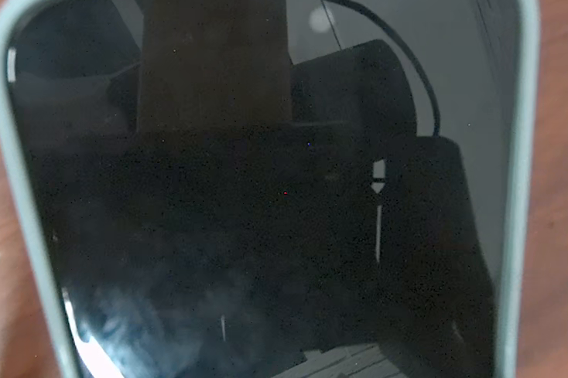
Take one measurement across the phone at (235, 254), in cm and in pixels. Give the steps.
Physical span ≈ 8.3 cm
Edge pixels: (31, 258), (523, 249)
Apparent span = √((523 − 31)² + (258 − 249)²) = 492 px
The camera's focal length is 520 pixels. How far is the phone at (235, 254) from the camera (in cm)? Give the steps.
Depth = focal length × physical span / apparent span = 520 × 8.3 / 492 = 8.8 cm
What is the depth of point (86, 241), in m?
0.084
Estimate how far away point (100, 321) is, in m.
0.088
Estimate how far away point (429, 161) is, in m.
0.085
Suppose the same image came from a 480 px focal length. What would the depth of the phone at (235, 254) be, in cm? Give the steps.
Depth = focal length × physical span / apparent span = 480 × 8.3 / 492 = 8.1 cm
